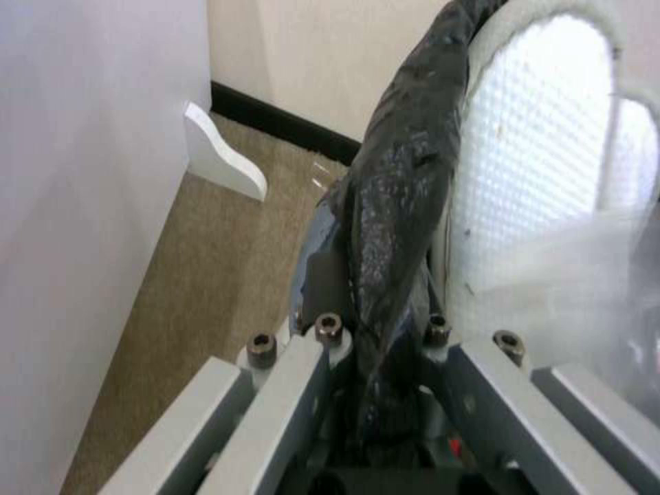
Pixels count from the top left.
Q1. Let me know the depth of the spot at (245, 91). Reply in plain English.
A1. The camera is 592 millimeters from the spot at (245, 91).

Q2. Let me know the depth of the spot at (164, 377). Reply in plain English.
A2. The camera is 438 millimeters from the spot at (164, 377).

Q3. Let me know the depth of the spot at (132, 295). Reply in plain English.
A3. The camera is 433 millimeters from the spot at (132, 295).

